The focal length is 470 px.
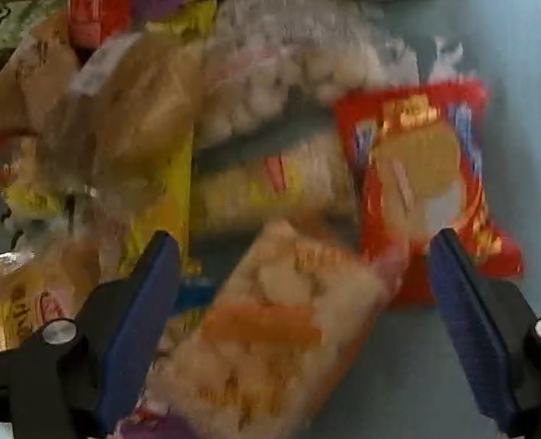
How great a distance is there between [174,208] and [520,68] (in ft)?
0.515

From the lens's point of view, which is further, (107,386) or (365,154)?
(365,154)

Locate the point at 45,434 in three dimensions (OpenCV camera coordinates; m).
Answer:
(-0.034, 0.034, 0.060)

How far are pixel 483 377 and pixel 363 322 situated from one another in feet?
0.194

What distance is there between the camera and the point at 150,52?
0.162 metres

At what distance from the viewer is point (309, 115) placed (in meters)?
0.201

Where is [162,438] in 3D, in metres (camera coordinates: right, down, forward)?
(-0.044, 0.091, 0.173)

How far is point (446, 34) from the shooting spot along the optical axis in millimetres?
193

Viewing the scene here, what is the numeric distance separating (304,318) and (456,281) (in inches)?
2.09

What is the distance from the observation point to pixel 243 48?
7.45 inches

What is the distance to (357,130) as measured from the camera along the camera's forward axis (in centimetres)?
17.9

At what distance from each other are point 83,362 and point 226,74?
145mm

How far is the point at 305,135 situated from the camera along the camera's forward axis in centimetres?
19.7

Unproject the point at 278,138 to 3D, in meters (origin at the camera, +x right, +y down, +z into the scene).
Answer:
(0.003, -0.035, 0.197)

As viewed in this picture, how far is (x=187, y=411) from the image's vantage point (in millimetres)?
136

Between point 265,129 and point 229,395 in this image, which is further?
point 265,129

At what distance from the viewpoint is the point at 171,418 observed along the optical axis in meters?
0.171

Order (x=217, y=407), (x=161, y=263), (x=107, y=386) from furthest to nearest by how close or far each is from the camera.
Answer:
(x=217, y=407), (x=161, y=263), (x=107, y=386)

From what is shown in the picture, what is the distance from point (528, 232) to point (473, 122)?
48mm

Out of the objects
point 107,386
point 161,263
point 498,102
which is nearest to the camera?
point 107,386

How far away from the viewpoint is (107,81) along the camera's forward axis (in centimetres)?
16.0

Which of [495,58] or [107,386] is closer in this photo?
[107,386]

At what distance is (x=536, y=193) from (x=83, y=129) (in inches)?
6.93
